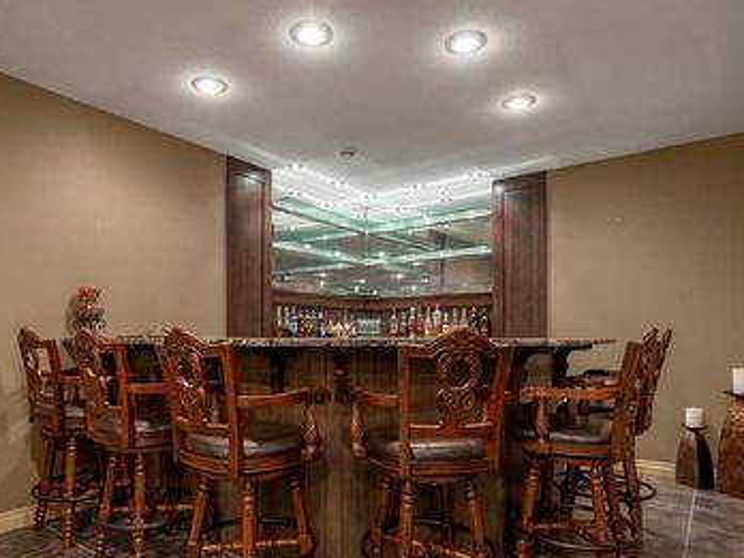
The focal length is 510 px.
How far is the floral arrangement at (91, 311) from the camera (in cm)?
330.7
